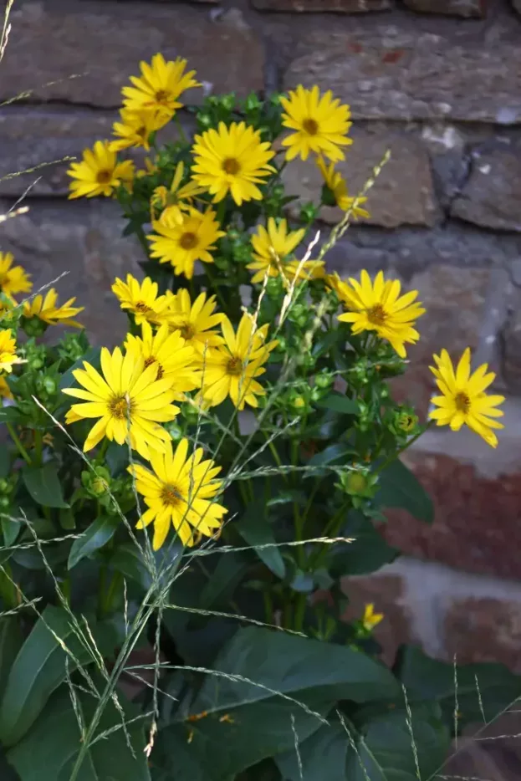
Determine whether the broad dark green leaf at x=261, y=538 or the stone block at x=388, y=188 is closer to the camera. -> The broad dark green leaf.
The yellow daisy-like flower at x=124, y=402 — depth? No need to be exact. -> 673 millimetres.
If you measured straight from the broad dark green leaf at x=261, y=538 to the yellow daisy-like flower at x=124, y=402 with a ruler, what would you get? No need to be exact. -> 178 millimetres.
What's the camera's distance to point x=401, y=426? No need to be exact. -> 752 millimetres.
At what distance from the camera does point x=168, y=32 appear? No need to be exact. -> 1040 millimetres.
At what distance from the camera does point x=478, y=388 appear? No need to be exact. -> 796 millimetres.
